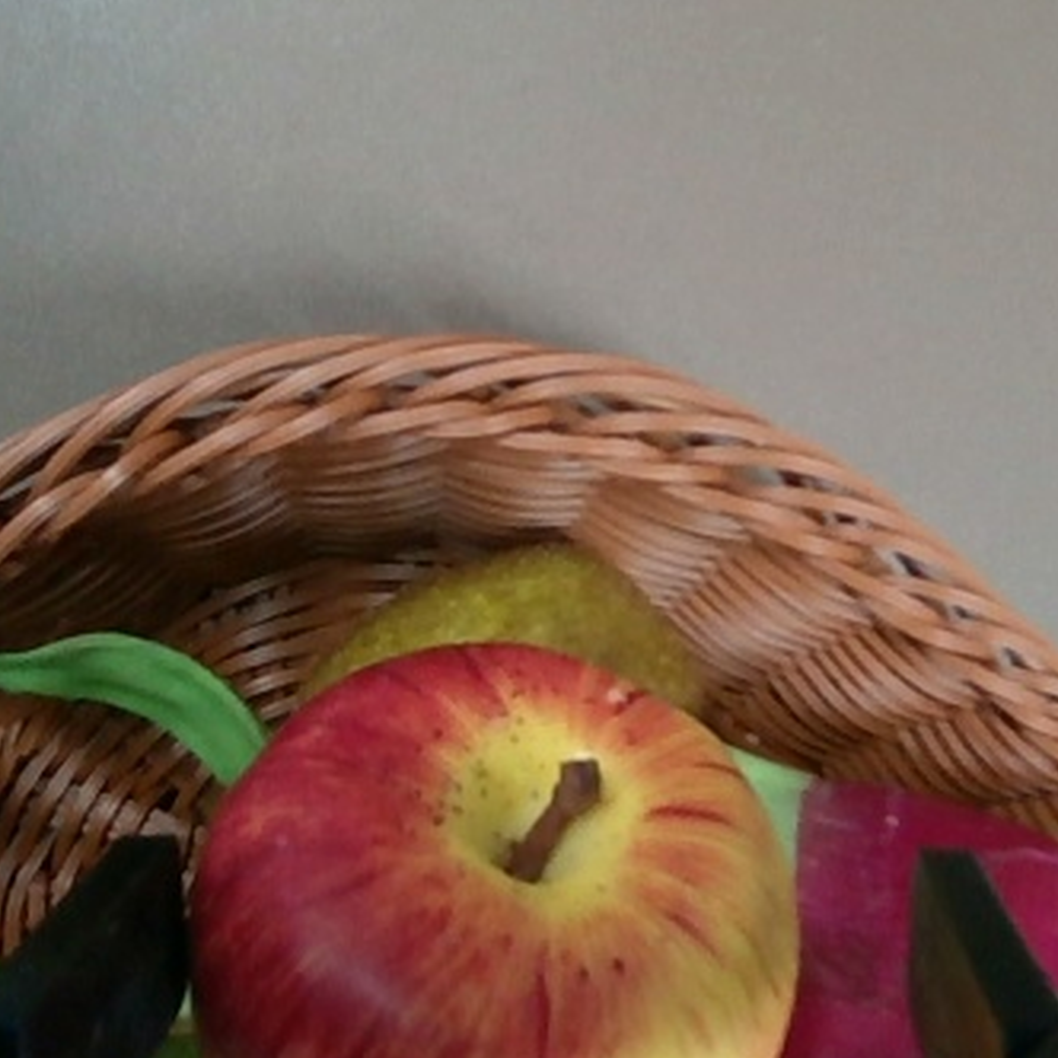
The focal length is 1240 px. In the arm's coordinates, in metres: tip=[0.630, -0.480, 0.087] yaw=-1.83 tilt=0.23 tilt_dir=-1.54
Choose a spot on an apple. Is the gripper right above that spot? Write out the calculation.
Apple: at (495, 932)
Going straight down, the gripper lands at: (550, 916)
Gap right in the image ≈ -0.010 m
Gap up in the image ≈ 0.012 m
Image right, in the arm's axes = (cos(yaw), sin(yaw)) = (cos(-1.83), sin(-1.83)) = (-0.256, -0.967)
Image up, in the arm's axes = (-sin(yaw), cos(yaw)) = (0.967, -0.256)
Move = gap right * image right + gap up * image up = -0.010 * (-0.256, -0.967) + 0.012 * (0.967, -0.256) = (0.014, 0.007) m
Goal = tip + move = (0.630, -0.480) + (0.014, 0.007) = (0.644, -0.473) m
Length of the move = sqrt(0.014^2 + 0.007^2) = 0.016 m
Lined up (within 0.02 m)? 0.016 < 0.02, so yes
